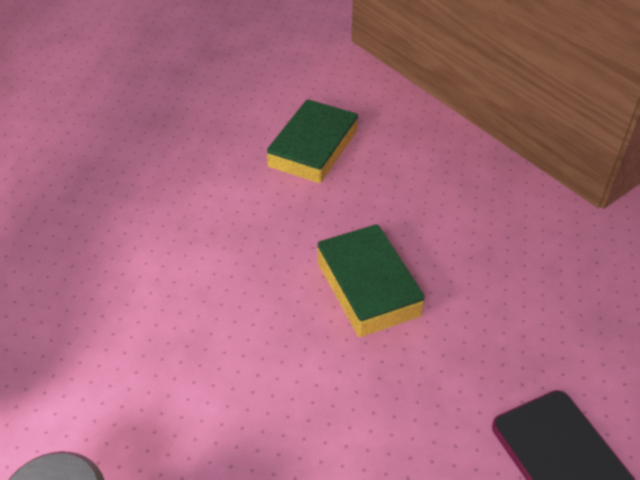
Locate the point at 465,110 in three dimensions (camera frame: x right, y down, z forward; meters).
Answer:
(0.171, -0.152, 0.920)

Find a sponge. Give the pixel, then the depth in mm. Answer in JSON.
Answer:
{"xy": [312, 140], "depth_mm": 857}

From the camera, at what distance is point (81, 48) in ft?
3.359

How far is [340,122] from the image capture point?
2.883 feet

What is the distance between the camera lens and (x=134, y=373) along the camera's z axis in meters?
0.682

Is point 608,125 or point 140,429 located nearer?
point 140,429

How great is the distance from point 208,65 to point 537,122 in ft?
1.377

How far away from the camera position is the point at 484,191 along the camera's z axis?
84.1 cm

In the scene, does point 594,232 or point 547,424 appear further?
point 594,232

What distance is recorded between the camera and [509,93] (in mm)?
849

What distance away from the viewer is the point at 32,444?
0.635 meters

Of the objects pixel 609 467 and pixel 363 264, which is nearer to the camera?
pixel 609 467

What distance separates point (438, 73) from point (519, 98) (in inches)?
4.83

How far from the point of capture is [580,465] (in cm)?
61.5

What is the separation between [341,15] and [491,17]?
1.023 ft

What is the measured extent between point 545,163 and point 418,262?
0.201 m

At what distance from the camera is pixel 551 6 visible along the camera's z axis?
75.0 centimetres

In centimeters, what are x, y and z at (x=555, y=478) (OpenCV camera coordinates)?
(18.3, 18.5, 60.8)
